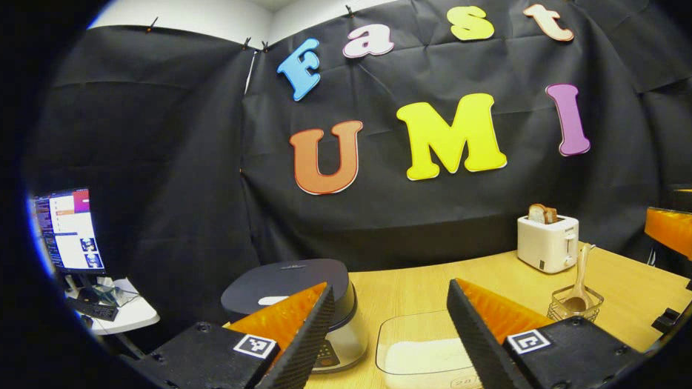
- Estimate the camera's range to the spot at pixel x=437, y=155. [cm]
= 72.1
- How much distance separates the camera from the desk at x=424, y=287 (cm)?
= 59.8
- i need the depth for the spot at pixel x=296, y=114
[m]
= 0.965
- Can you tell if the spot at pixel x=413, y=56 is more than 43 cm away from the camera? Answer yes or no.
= Yes
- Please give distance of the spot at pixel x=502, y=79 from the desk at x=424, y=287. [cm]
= 80.6
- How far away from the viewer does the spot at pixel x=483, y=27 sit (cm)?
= 55.1
